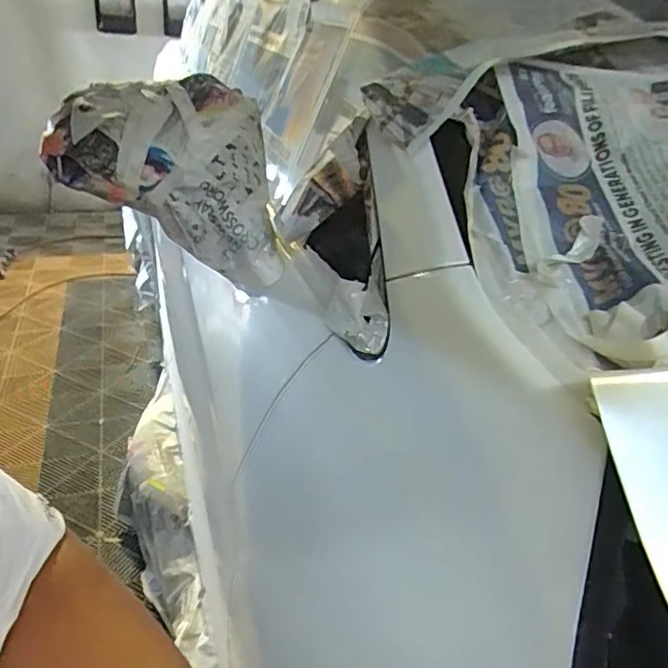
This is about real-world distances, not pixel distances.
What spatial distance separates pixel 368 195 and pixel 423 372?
22.7cm

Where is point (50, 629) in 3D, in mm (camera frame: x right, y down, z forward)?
(-150, 156, 304)

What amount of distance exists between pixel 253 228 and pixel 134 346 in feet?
7.181

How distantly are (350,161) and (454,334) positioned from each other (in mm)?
253

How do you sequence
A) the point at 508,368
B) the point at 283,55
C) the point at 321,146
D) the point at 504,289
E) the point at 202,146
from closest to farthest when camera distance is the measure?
1. the point at 508,368
2. the point at 504,289
3. the point at 202,146
4. the point at 321,146
5. the point at 283,55

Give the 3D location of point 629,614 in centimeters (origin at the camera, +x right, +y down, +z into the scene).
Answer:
(17.5, 16.6, 33.9)

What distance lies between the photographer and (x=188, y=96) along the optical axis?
25.39 inches

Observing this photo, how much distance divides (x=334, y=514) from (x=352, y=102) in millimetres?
443

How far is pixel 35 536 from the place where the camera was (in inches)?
12.96

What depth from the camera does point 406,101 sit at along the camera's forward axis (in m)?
0.548

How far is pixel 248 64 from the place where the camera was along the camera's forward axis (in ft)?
3.475

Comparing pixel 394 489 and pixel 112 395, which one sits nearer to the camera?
pixel 394 489

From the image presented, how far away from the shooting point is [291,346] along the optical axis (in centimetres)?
64.0

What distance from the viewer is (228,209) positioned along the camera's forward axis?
64.4 cm

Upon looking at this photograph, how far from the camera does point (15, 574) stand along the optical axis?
31.0 centimetres

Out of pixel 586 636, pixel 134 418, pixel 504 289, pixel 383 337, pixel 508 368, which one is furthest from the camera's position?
pixel 134 418

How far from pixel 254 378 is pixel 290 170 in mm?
299

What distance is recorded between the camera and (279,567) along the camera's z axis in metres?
0.477

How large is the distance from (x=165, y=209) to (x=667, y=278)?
520 mm

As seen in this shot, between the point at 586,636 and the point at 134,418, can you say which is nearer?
the point at 586,636

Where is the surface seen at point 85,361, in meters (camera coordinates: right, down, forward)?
(-1.110, 0.122, 2.573)

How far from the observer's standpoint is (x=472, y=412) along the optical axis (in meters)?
0.412

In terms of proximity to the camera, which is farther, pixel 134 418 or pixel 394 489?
pixel 134 418
